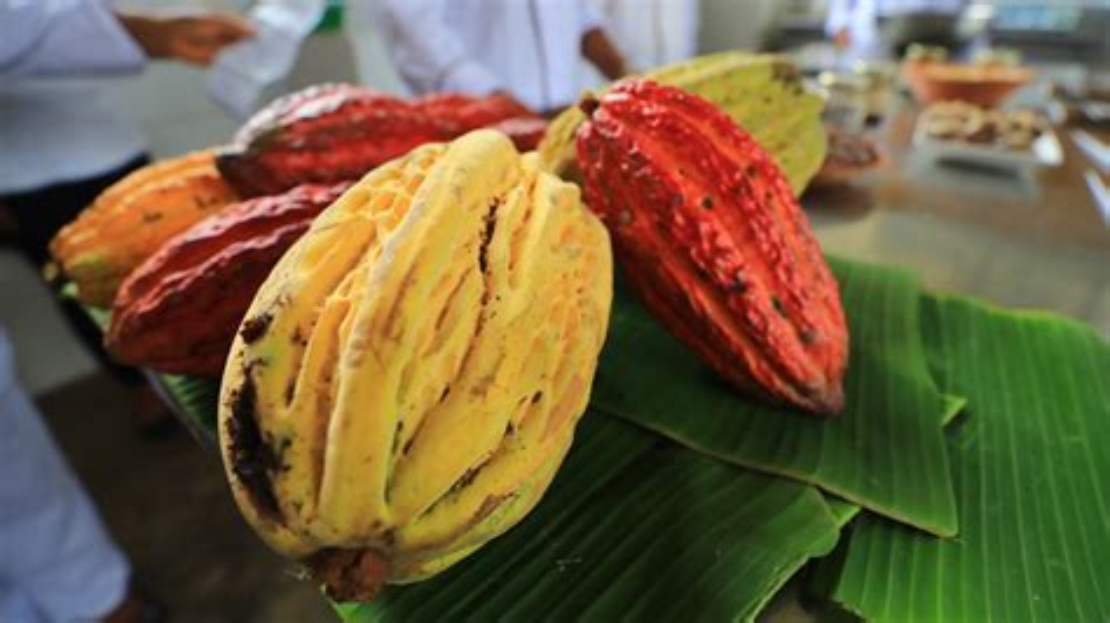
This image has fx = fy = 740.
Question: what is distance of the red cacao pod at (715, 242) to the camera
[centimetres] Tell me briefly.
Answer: I'd estimate 32.0 cm.

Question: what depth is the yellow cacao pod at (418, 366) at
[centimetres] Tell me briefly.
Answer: Around 22.5 cm.

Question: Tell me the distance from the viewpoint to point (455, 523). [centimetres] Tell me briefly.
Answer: 22.5 cm.

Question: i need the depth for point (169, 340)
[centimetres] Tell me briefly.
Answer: That's 32.6 cm.

